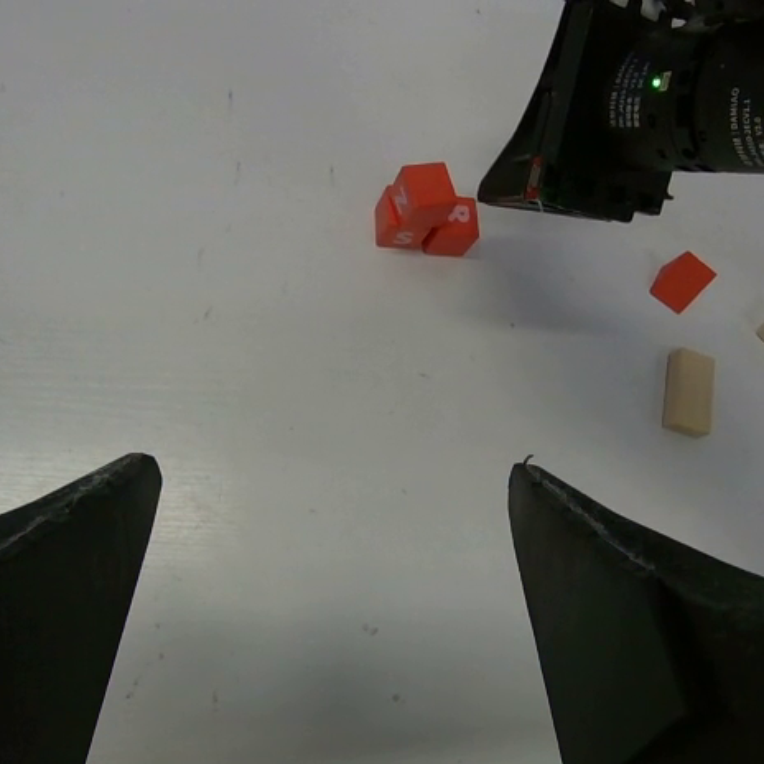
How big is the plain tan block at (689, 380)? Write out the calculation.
Actual span ≈ 6.3 cm
Edge pixels: (687, 435), (691, 349)
Span in pixels = √((691 − 687)² + (435 − 349)²) = 86 px
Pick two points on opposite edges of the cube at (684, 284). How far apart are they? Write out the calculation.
Actual span ≈ 3.2 cm
Edge pixels: (665, 265), (695, 295)
Span in pixels = √((695 − 665)² + (295 − 265)²) = 42 px
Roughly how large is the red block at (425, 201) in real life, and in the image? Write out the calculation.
Actual span ≈ 3.8 cm
Edge pixels: (425, 163), (425, 228)
Span in pixels = 228 − 163 = 65 px
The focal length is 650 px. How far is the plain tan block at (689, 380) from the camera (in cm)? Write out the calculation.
Distance = focal length × actual span ÷ span in pixels = 650 × 6.3 ÷ 86 = 47.6 cm
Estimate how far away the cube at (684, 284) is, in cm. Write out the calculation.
Distance = focal length × actual span ÷ span in pixels = 650 × 3.2 ÷ 42 = 49.5 cm
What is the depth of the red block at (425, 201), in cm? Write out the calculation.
Distance = focal length × actual span ÷ span in pixels = 650 × 3.8 ÷ 65 = 38.0 cm
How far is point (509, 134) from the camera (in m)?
0.49
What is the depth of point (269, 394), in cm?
39.3
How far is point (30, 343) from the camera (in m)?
0.37
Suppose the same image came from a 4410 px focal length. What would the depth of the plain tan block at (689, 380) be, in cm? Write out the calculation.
Distance = focal length × actual span ÷ span in pixels = 4410 × 6.3 ÷ 86 = 323.1 cm
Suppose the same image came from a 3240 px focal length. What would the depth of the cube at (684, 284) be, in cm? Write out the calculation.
Distance = focal length × actual span ÷ span in pixels = 3240 × 3.2 ÷ 42 = 246.9 cm
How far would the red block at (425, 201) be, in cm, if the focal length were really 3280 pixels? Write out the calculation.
Distance = focal length × actual span ÷ span in pixels = 3280 × 3.8 ÷ 65 = 191.8 cm
